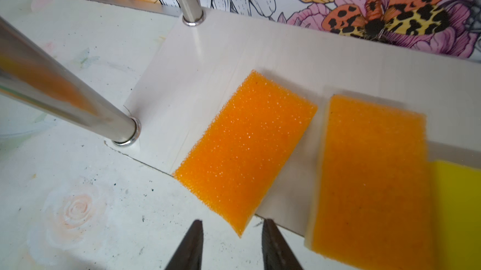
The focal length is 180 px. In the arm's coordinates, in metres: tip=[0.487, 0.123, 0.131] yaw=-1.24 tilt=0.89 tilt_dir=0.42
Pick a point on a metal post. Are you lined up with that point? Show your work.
Metal post: at (15, 68)
Where the gripper would land if it went straight down: (239, 223)
Error right in the picture ~ -0.109 m
Error up in the picture ~ 0.068 m
Picture right, in the arm's axes = (cos(yaw), sin(yaw)) = (cos(-1.24), sin(-1.24)) = (0.325, -0.946)
Picture up, in the arm's axes = (-sin(yaw), cos(yaw)) = (0.946, 0.325)
Move = error right * picture right + error up * picture up = -0.109 * (0.325, -0.946) + 0.068 * (0.946, 0.325) = (0.029, 0.125) m
Goal = tip + move = (0.487, 0.123) + (0.029, 0.125) = (0.516, 0.248) m
Length of the move = sqrt(0.029**2 + 0.125**2) = 0.128 m
Lined up (within 0.02 m)? 0.128 >= 0.02, so no
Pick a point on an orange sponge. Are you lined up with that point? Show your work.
Orange sponge: at (228, 170)
Where the gripper would land if it went straight down: (239, 223)
Error right in the picture ~ -0.008 m
Error up in the picture ~ 0.035 m
Picture right, in the arm's axes = (cos(yaw), sin(yaw)) = (cos(-1.24), sin(-1.24)) = (0.325, -0.946)
Picture up, in the arm's axes = (-sin(yaw), cos(yaw)) = (0.946, 0.325)
Move = error right * picture right + error up * picture up = -0.008 * (0.325, -0.946) + 0.035 * (0.946, 0.325) = (0.031, 0.019) m
Goal = tip + move = (0.487, 0.123) + (0.031, 0.019) = (0.518, 0.142) m
Length of the move = sqrt(0.031**2 + 0.019**2) = 0.036 m
Lined up (within 0.02 m)? 0.036 >= 0.02, so no
